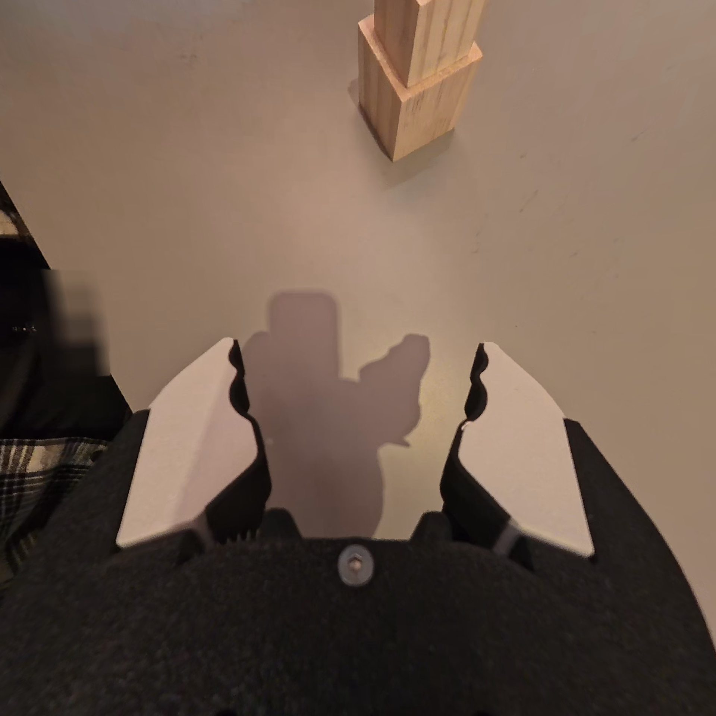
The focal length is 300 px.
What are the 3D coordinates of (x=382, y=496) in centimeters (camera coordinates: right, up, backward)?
(1.7, -9.9, -21.4)

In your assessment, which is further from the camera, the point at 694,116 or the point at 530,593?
the point at 694,116

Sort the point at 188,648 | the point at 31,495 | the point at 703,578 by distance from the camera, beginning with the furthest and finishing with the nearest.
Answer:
the point at 31,495 > the point at 703,578 > the point at 188,648

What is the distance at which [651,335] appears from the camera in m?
0.211

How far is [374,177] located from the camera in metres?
0.216

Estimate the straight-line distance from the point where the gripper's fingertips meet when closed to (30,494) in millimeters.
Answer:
306

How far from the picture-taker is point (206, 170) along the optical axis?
0.715 ft

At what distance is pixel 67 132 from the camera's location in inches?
8.63

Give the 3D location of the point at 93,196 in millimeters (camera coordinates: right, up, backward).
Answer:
(-193, 118, -219)

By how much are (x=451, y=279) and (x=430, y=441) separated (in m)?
0.117

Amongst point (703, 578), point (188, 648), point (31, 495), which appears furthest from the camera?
point (31, 495)

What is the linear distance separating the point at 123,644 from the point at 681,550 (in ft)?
1.054

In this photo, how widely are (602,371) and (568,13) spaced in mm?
254

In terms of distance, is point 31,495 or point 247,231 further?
point 31,495

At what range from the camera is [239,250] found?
0.218m

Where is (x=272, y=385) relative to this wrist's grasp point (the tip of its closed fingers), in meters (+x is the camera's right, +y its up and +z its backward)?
(-0.062, -0.029, -0.073)

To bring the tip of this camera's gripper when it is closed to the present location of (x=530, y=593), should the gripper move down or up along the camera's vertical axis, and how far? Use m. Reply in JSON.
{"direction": "down", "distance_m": 0.045}

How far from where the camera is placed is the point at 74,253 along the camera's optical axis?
0.719 ft

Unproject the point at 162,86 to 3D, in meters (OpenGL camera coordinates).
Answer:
(-0.142, 0.197, -0.218)

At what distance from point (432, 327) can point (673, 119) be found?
0.730ft

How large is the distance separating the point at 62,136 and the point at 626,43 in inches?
16.11

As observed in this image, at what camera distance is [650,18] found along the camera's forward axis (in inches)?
8.31

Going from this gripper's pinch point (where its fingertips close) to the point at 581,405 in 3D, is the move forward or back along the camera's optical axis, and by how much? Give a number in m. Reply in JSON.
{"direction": "forward", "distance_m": 0.068}

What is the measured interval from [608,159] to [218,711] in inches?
12.55

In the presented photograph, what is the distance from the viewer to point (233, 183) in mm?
218

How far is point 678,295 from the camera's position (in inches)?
8.28

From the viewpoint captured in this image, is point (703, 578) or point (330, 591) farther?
point (703, 578)
